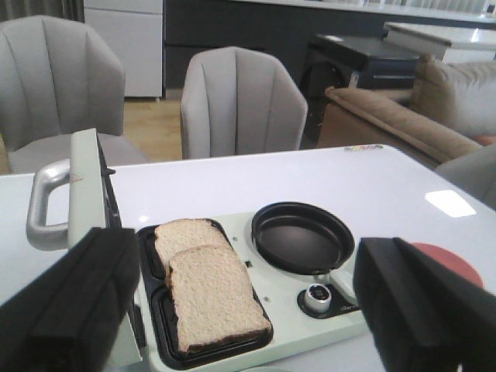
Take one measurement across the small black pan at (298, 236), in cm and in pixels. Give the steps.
Actual span ≈ 16.3 cm
Edge pixels: (253, 238), (353, 238)
Span in pixels = 353 - 253 = 100 px
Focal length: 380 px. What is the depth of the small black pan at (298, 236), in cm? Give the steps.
Depth = focal length × actual span / span in pixels = 380 × 16.3 / 100 = 61.9 cm
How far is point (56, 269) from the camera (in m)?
0.087
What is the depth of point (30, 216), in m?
0.344
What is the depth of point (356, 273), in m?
0.107
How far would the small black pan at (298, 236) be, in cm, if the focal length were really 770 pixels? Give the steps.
Depth = focal length × actual span / span in pixels = 770 × 16.3 / 100 = 125.5 cm
